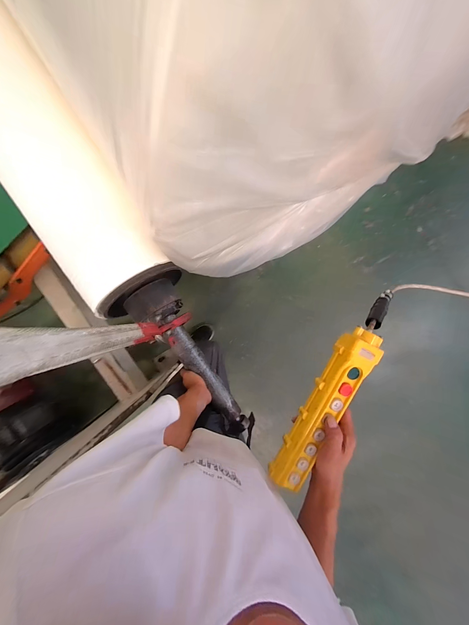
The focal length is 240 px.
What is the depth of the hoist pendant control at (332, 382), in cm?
42.5
